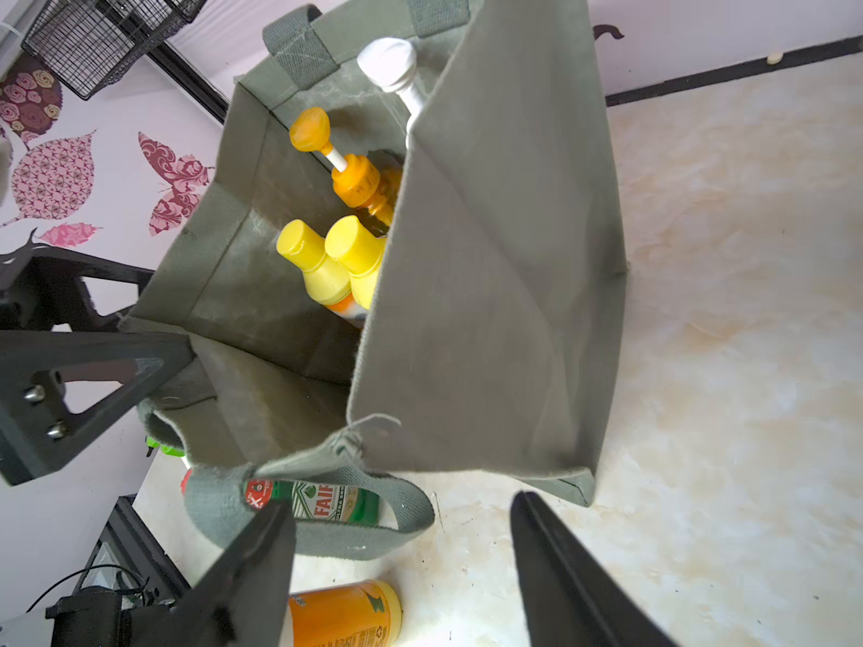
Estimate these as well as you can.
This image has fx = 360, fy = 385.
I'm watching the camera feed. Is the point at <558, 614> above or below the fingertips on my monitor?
Below

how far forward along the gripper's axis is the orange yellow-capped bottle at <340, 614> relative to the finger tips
Approximately 3.6 in

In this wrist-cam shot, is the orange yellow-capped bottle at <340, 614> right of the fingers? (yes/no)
No

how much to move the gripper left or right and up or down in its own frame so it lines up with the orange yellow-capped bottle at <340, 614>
Left by 2.0 in; down by 9.4 in

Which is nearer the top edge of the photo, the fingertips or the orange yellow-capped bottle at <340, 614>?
The fingertips

